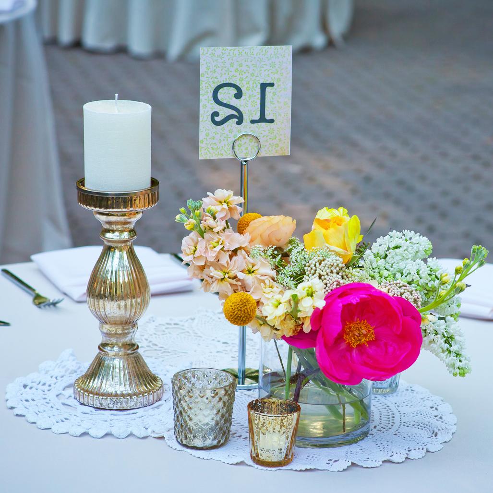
Q: Which one is closer to the lens, the folded white napkin seen at (86, 258) or the flower arrangement seen at (328, 288), in this image? Tell me briefly.
A: Looks like the flower arrangement.
Q: Kindly provide the distance between the silver card holder stand seen at (241, 329) and the table number card seen at (245, 101). A rough figure will do. Tell me briefly.
A: Roughly 0.3 metres.
Q: Which is the closer of the two, the surface at (486, 290) or the table number card seen at (245, 101)? Tell me briefly.
A: It's the table number card seen at (245, 101).
Q: How far does the camera sit from the gold mercury glass candlestick seen at (119, 304)? A rough figure will do. Tell me briefly.
A: Depth: 1.3 metres.
Q: How far off is the flower arrangement seen at (328, 288) from the folded white napkin seen at (86, 258)? A rough figure will do. Tell me briefly.
A: The distance is about 0.6 metres.
Q: How far off is the silver card holder stand seen at (241, 329) from whoever took this picture? A rough figure will do. Tell me briefly.
A: That's 1.4 metres.
Q: Range to the surface at (258, 407)? A rough figure will do. Tell me briefly.
A: Roughly 1.2 metres.
Q: How far does the surface at (331, 354) lie from the point of view of this shot? A rough figure will do. Tell me briefly.
A: It's about 1.1 metres away.
